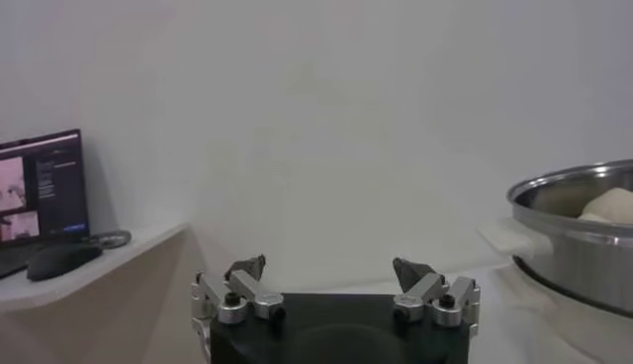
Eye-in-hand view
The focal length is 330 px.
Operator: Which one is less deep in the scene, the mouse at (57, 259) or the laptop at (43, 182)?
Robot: mouse
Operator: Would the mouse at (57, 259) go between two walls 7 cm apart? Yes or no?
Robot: yes
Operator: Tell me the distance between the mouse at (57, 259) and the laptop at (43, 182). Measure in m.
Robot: 0.380
